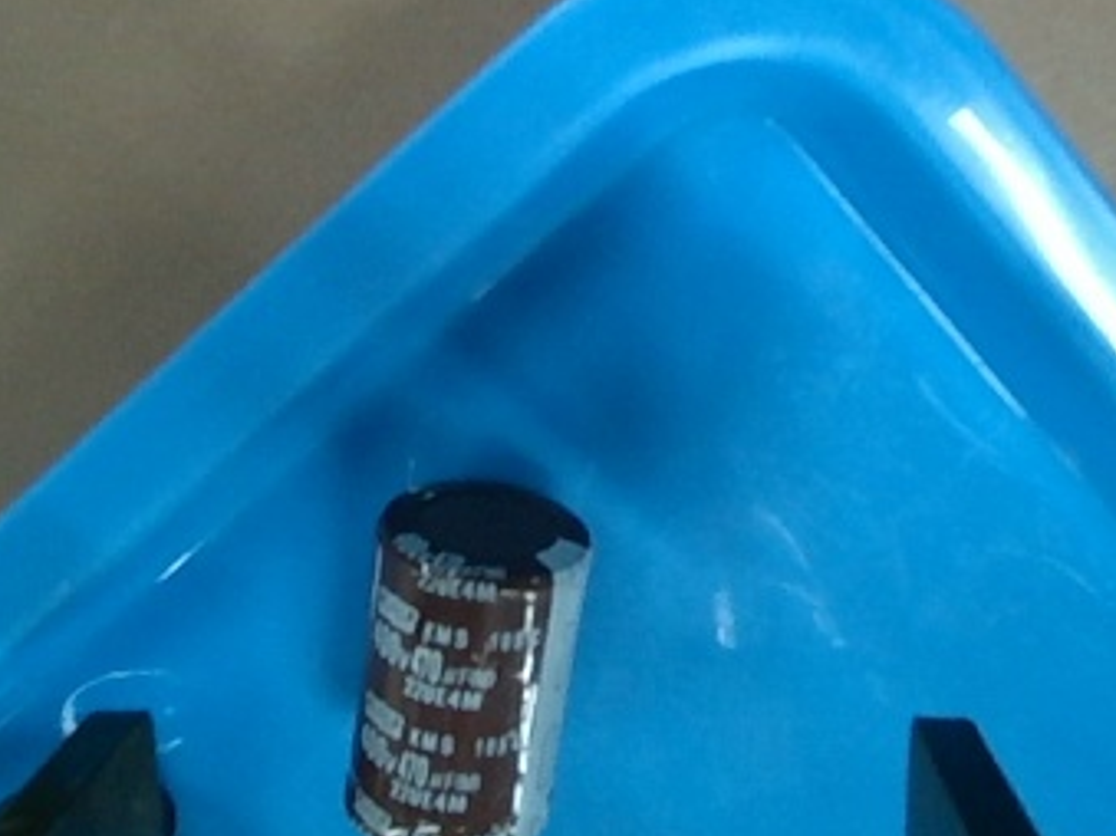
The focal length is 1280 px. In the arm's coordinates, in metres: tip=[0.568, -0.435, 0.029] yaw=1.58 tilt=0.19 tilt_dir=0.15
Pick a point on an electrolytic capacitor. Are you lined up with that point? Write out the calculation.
Electrolytic capacitor: pixel (462, 673)
Going straight down, the gripper lands at: (534, 754)
Gap right in the image ≈ -0.009 m
Gap up in the image ≈ 0.014 m
Image right, in the arm's axes = (cos(yaw), sin(yaw)) = (cos(1.58), sin(1.58)) = (-0.009, 1.000)
Image up, in the arm's axes = (-sin(yaw), cos(yaw)) = (-1.000, -0.009)
Move = gap right * image right + gap up * image up = -0.009 * (-0.009, 1.000) + 0.014 * (-1.000, -0.009) = (-0.014, -0.009) m
New position = tip + move = (0.568, -0.435) + (-0.014, -0.009) = (0.554, -0.444) m
Length of the move = sqrt((-0.014)^2 + (-0.009)^2) = 0.017 m
Lined up (within 0.02 m)? 0.017 < 0.02, so yes
